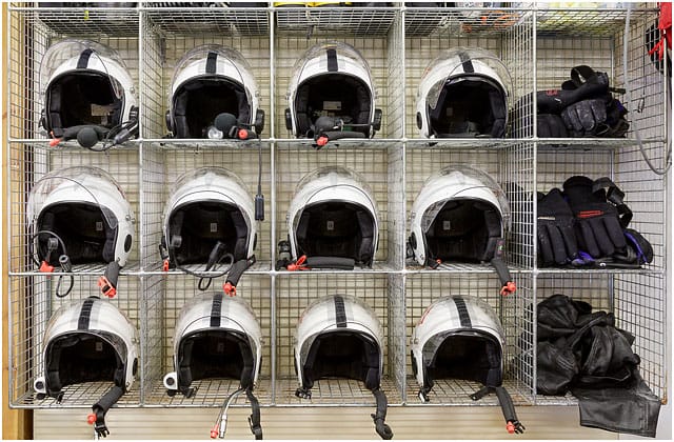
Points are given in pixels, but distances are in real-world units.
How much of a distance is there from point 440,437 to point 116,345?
178 cm

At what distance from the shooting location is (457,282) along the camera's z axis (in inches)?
114

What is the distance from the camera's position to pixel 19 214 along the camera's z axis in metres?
2.64

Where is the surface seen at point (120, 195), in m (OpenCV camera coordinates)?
(-1.05, -0.13, 2.51)

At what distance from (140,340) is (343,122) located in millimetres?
1395

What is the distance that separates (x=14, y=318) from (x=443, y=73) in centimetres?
249

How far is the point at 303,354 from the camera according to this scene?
243cm

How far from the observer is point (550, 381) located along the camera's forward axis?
2.44 m

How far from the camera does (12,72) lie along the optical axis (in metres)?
2.62

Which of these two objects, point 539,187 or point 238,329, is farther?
point 539,187

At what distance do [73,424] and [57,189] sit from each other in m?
1.36

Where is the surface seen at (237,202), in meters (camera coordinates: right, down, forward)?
(-0.46, -0.09, 2.40)

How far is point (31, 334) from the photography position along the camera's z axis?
9.05 feet

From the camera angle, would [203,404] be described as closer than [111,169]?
Yes

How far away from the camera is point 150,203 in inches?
107

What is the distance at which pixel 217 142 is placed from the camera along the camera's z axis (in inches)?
95.5

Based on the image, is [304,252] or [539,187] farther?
[539,187]

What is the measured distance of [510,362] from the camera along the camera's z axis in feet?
9.18

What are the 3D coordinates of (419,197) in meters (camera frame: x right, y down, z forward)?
(0.41, -0.12, 2.57)

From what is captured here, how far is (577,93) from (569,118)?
135 mm

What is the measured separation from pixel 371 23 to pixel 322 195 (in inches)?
39.2
